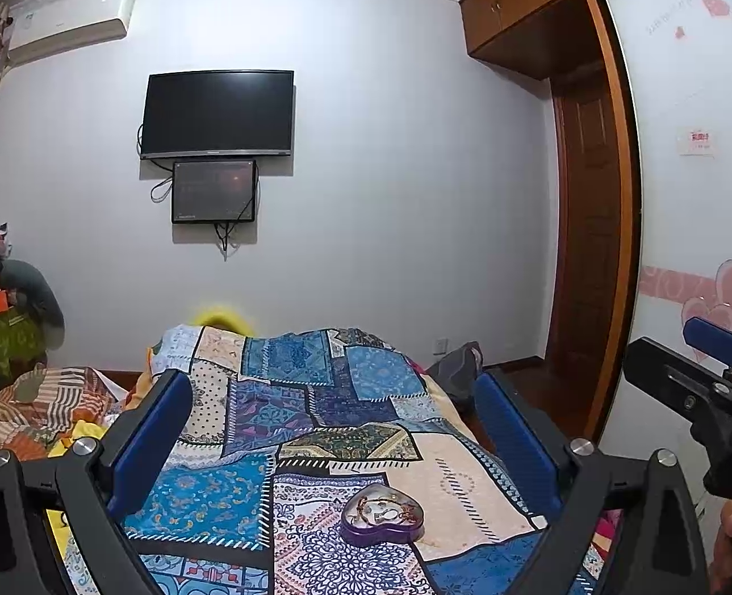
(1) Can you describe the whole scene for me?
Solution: This is a bedroom with a patchwork-style cover spread over the bed and two dark screens mounted on the pale wall beyond it. A brown wooden door frame stands on the right, and gripper jaws with blue pads reach in from both sides.
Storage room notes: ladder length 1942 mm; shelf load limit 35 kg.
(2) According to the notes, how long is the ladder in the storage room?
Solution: 1942 mm
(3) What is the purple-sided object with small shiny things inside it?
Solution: A heart-shaped box
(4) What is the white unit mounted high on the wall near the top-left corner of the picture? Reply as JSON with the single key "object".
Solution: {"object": "air conditioner"}
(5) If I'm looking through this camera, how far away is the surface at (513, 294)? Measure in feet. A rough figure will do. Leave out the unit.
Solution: 7
